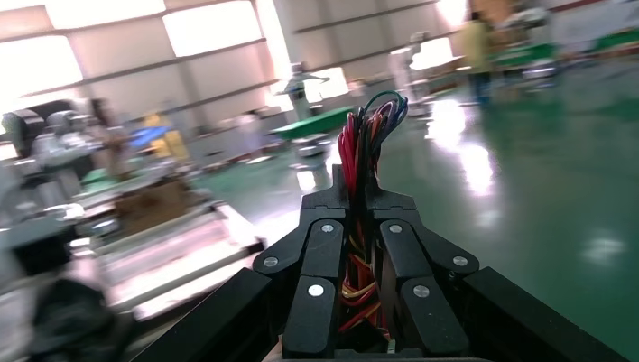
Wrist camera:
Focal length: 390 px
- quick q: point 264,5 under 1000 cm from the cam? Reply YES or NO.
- YES.
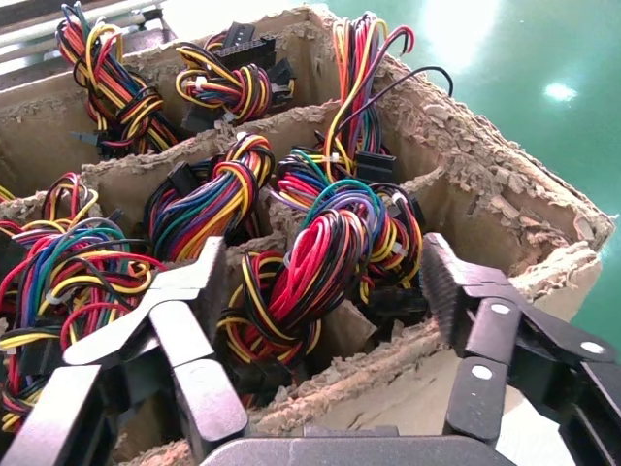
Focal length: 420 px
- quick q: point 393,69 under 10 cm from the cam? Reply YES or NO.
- NO.
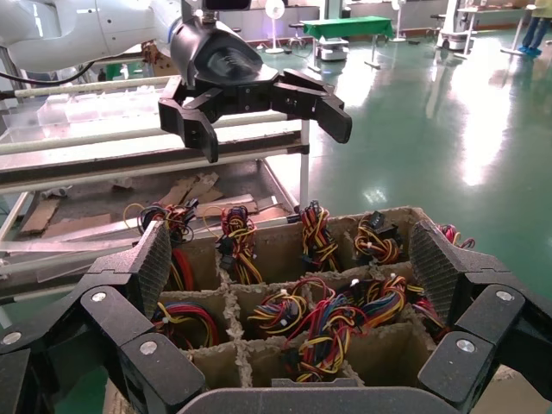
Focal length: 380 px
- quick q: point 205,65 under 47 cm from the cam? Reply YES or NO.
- YES.
